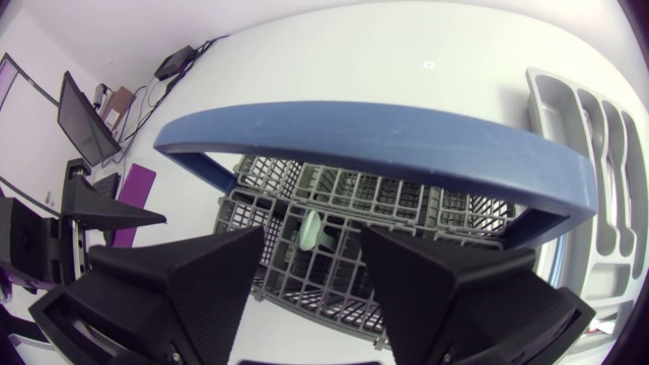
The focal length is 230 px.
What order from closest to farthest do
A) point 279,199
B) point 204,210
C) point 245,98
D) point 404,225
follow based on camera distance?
point 404,225, point 279,199, point 204,210, point 245,98

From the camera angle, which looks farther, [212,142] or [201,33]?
[201,33]

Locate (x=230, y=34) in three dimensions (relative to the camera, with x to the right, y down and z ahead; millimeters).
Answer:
(-318, -512, 718)

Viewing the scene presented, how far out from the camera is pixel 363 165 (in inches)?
1.94

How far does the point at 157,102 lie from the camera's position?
0.719 metres

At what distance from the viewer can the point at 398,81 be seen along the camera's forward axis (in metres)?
0.325

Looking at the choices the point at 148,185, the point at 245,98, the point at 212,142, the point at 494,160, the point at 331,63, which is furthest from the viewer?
the point at 148,185

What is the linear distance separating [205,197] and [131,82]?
1735 mm

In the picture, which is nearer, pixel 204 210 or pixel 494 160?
pixel 494 160

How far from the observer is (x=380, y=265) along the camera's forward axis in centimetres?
9.0

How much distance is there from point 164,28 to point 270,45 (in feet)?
2.178

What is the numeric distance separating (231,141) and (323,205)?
99mm

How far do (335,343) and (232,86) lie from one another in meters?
0.550

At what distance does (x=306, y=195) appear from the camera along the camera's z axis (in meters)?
0.169

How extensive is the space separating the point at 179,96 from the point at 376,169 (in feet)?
2.607

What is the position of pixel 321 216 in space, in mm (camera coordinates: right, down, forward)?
(4, 30, 152)

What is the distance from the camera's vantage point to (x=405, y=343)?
0.063 metres

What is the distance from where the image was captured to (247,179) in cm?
19.2

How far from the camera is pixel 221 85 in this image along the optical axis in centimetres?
54.1

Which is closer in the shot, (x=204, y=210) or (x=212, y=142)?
(x=212, y=142)

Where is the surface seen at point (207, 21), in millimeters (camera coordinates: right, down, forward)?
(-408, -566, 671)

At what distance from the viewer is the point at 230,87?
0.513 m

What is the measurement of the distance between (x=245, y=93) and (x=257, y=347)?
0.472m
